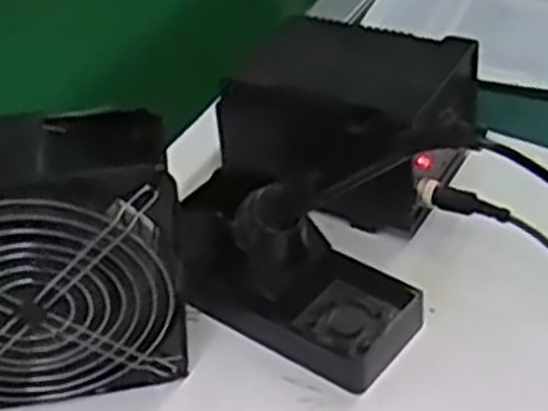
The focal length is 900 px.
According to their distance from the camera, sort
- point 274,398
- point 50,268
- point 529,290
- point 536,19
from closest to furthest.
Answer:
point 50,268 → point 274,398 → point 529,290 → point 536,19

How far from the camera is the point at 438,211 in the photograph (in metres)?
0.563

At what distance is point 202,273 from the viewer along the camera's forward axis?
0.520 meters

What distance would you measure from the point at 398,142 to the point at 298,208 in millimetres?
92

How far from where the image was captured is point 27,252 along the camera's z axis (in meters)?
0.415

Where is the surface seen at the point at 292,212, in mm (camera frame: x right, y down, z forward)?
(10, 4, 492)

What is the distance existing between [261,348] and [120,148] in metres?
0.145

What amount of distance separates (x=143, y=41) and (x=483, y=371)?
647mm

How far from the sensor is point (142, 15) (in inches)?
39.90

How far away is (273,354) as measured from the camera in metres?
0.511

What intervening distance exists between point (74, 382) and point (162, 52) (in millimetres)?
603

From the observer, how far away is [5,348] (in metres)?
0.449

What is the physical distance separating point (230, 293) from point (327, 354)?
0.234ft

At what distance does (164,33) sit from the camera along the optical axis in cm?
101.0

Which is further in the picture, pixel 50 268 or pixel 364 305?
pixel 364 305

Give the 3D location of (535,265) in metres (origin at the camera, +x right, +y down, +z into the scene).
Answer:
(0.160, 0.037, 0.545)

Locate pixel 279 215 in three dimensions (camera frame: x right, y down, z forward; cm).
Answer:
(0.3, 0.6, 49.5)

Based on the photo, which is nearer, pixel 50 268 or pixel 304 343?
pixel 50 268

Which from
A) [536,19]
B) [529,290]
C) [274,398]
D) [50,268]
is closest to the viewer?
[50,268]

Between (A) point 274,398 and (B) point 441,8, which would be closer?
(A) point 274,398

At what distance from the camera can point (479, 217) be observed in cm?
55.2

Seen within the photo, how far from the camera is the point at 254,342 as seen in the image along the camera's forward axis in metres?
0.517

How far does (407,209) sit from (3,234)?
26.2 cm
